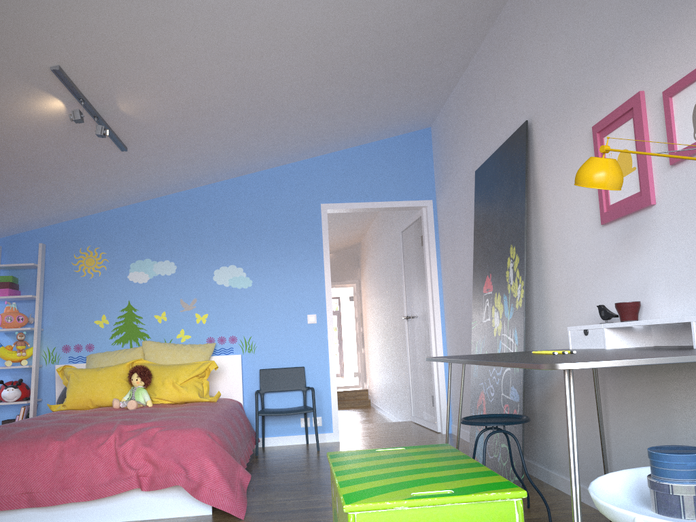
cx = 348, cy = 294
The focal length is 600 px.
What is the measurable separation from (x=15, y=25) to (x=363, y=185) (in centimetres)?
337

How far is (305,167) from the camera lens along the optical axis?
549cm

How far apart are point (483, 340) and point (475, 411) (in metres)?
0.49

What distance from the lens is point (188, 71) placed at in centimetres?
334

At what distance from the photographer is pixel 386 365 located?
9.11 meters

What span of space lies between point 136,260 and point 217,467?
9.12ft

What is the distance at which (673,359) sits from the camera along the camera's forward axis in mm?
1333

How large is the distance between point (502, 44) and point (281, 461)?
10.6 ft

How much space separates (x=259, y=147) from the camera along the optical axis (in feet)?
15.9

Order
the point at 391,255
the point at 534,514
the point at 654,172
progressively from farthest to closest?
1. the point at 391,255
2. the point at 534,514
3. the point at 654,172

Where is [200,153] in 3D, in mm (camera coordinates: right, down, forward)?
(-1127, -1074, 4611)

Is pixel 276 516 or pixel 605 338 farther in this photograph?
pixel 276 516

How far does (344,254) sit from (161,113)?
8.39 meters

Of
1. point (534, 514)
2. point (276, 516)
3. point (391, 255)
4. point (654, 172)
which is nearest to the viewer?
point (654, 172)

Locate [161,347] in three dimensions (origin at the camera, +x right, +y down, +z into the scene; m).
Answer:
(-1.53, 0.44, 4.94)

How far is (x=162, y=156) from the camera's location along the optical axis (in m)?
4.44

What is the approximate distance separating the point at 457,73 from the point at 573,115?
1.85 meters

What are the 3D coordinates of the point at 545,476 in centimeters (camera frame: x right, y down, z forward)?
(110, 102, 337)

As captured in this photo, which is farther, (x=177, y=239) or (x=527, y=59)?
(x=177, y=239)

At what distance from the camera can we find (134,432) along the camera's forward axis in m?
3.19

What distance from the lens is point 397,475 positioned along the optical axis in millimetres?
1832

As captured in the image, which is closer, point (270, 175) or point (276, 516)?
point (276, 516)

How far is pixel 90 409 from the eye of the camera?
455 centimetres
